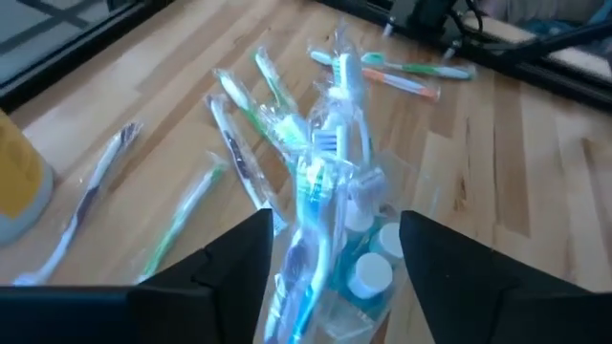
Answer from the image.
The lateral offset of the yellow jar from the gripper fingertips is 9.0 in to the left.
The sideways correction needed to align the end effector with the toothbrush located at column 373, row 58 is 3.4 in to the right.
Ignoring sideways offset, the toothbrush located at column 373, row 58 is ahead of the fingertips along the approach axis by 15.7 in.
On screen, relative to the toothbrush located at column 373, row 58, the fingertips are lower.
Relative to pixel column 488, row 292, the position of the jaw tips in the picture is higher.
